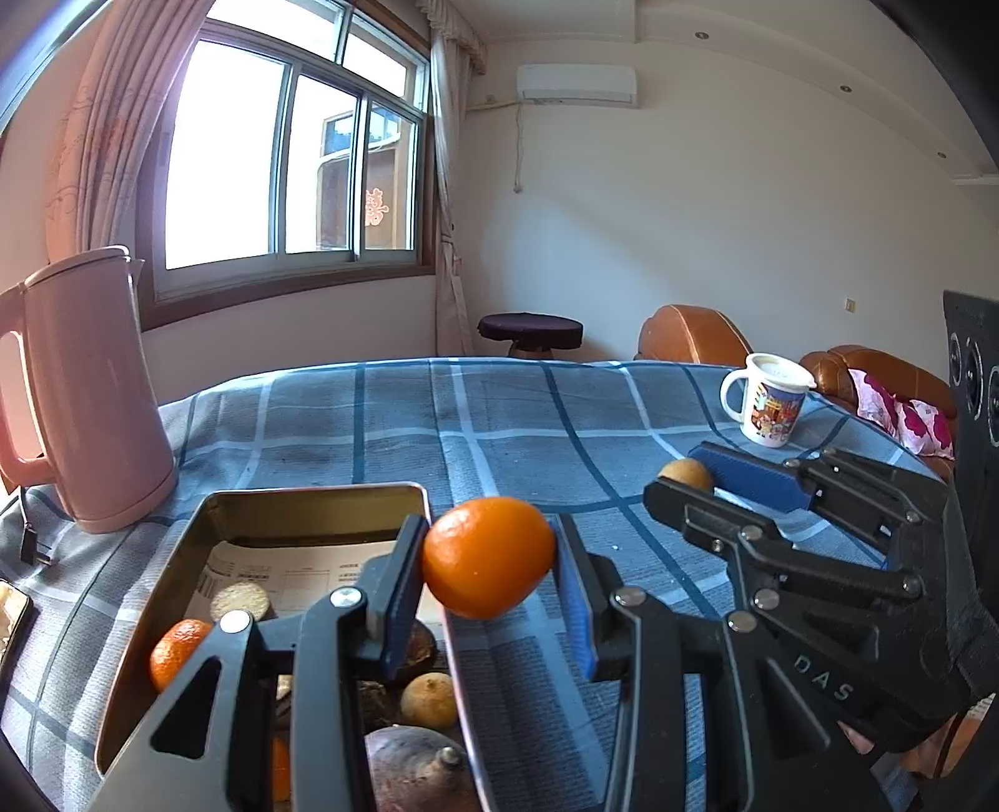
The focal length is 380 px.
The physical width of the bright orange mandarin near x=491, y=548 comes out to 38 millimeters.
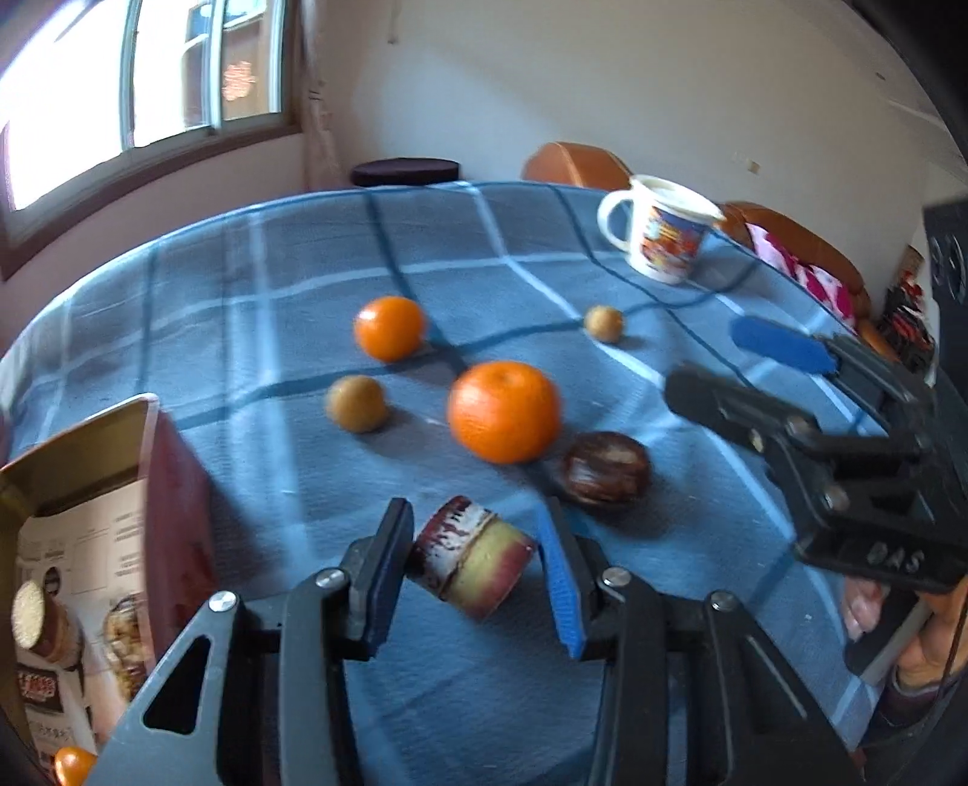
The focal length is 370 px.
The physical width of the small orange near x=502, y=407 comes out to 47 millimeters.
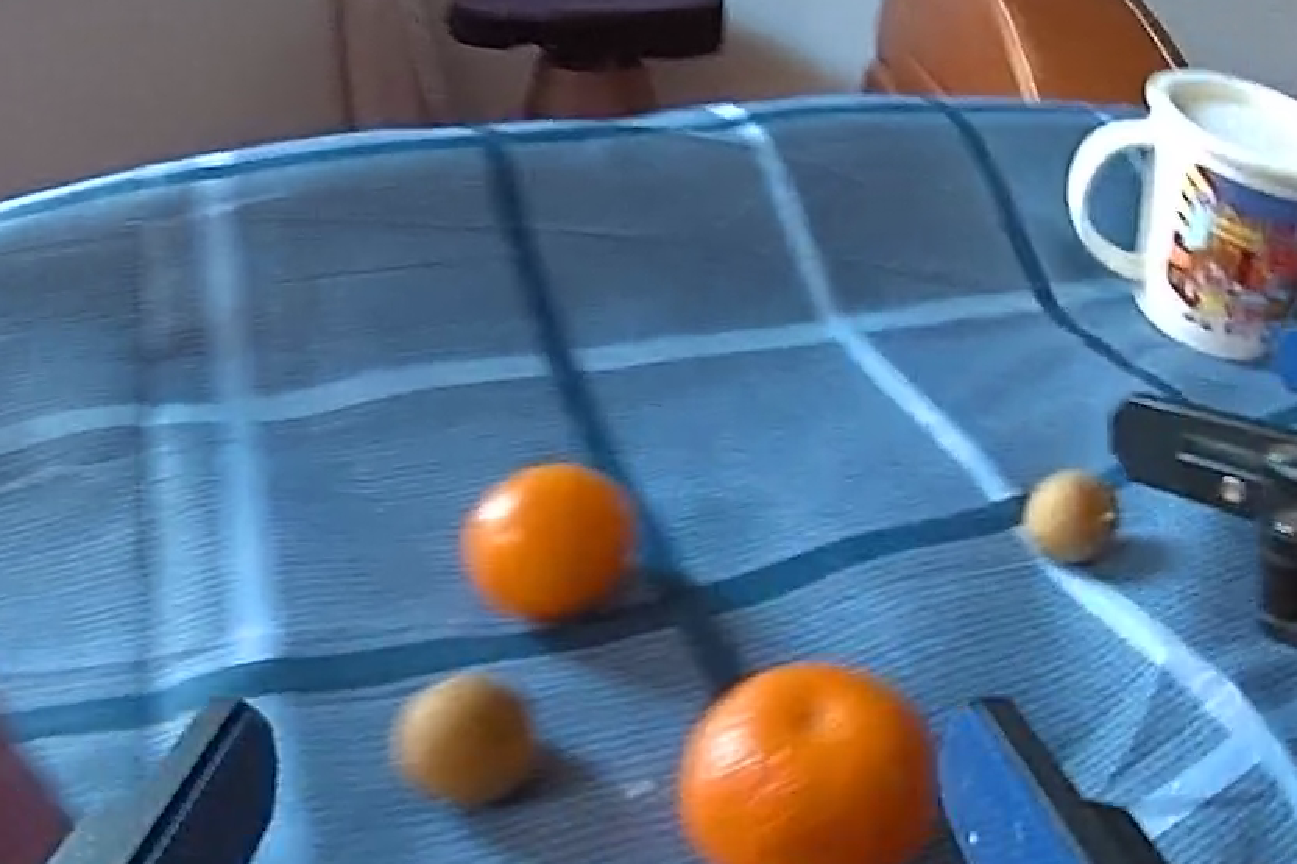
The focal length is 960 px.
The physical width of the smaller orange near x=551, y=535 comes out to 41 millimeters.
